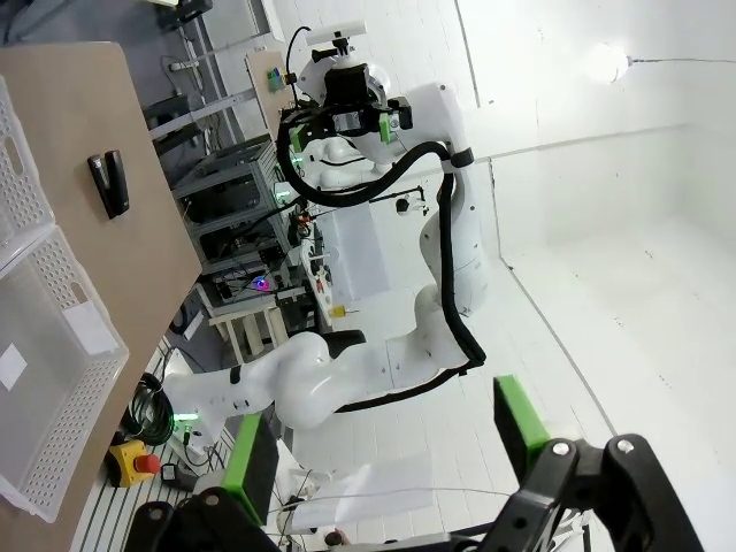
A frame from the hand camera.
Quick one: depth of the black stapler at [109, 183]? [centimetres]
61.6 cm.

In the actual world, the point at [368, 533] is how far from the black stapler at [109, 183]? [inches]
Best guess: 84.8 in.

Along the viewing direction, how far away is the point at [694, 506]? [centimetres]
About 151.1 cm.

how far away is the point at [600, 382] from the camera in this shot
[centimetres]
Maybe 251.8 cm.

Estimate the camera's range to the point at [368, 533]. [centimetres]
The depth is 203.2 cm.

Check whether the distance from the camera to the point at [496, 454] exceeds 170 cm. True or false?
true

